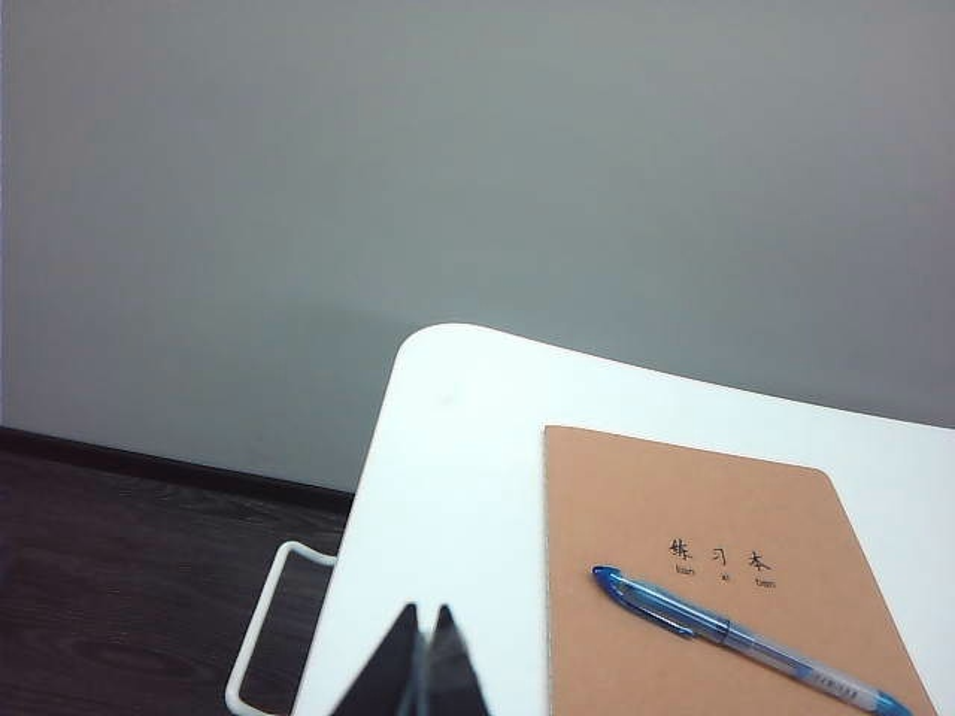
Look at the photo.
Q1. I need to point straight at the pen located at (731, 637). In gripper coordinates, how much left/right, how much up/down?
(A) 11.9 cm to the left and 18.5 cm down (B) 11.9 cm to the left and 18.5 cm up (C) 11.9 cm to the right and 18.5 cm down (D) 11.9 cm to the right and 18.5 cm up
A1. (C) 11.9 cm to the right and 18.5 cm down

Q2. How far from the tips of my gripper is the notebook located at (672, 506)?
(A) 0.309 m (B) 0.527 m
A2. (A) 0.309 m

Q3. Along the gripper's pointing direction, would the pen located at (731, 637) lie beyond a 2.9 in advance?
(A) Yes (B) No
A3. (A) Yes

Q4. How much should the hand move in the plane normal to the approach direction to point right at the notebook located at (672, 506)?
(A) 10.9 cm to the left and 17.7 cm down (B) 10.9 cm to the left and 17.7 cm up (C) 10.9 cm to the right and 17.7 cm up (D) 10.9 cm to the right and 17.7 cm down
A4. (D) 10.9 cm to the right and 17.7 cm down

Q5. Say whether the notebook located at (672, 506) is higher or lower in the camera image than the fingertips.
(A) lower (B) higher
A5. (B) higher

